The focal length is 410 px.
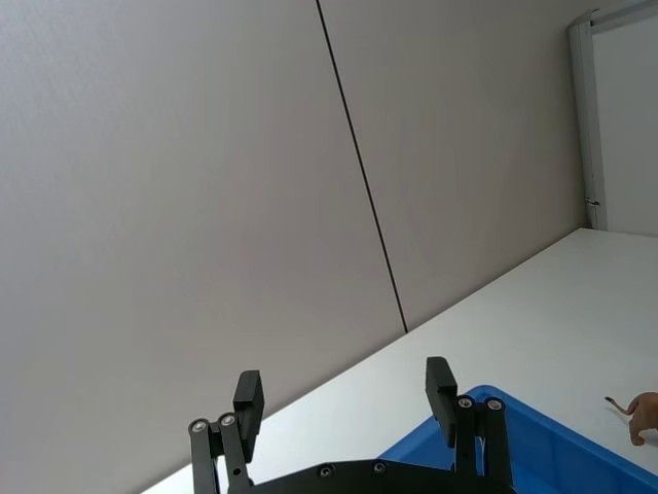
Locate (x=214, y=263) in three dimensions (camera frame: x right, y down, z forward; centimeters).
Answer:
(-13.6, 2.7, 47.1)

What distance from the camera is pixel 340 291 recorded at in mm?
559

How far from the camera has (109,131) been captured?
40.2 cm

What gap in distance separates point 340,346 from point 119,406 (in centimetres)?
28.1

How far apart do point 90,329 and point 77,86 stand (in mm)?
244

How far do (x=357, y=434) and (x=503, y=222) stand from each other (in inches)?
16.88

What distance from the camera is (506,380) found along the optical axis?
47.0 centimetres

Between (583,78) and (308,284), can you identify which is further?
(583,78)

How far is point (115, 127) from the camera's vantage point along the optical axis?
1.326 feet

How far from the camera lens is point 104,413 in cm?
43.9

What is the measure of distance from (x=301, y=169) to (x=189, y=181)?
0.14 metres

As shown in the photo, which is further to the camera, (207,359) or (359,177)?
(359,177)

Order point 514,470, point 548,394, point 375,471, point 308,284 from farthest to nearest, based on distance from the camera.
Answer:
point 308,284 → point 548,394 → point 514,470 → point 375,471

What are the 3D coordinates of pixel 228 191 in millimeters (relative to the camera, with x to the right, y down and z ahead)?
(-118, -57, 466)

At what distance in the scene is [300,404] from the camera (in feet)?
1.76

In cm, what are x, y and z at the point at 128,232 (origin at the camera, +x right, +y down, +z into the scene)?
(-21.3, -0.9, 42.3)

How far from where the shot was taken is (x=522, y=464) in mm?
356

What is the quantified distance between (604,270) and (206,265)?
0.58 metres

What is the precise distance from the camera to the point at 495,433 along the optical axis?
14.9cm

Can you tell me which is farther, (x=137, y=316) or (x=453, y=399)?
(x=137, y=316)

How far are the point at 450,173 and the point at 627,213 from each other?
336 millimetres

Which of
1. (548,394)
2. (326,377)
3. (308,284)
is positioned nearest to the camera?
(548,394)

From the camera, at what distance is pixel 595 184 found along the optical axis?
2.353ft
